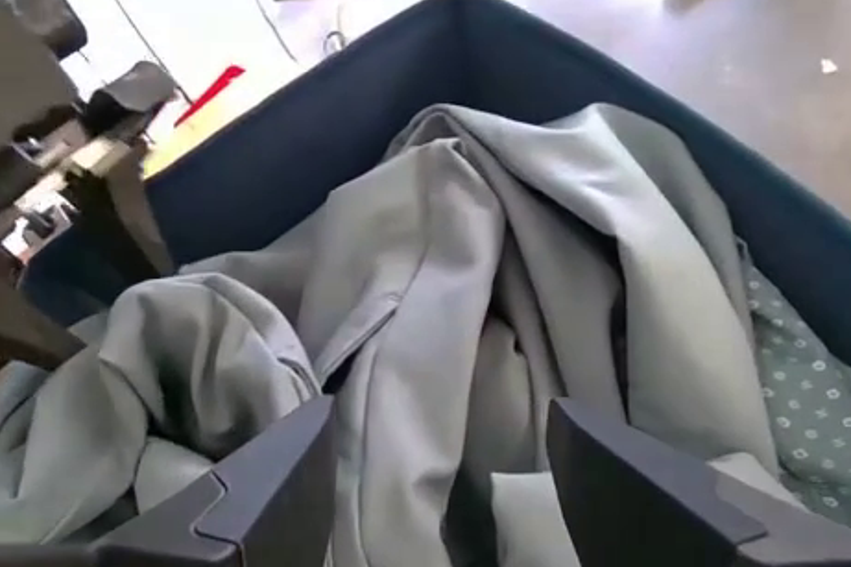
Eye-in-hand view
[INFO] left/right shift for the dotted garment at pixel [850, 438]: 149 millimetres right
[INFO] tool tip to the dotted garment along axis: 81 millimetres
